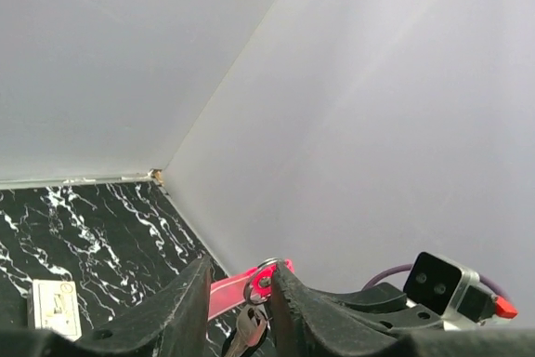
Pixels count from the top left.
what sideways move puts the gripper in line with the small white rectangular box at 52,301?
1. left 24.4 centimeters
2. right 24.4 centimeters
1. left 24.4 centimeters
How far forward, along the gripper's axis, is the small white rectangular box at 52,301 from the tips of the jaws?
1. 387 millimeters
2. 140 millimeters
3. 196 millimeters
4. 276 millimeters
2. 140 millimeters
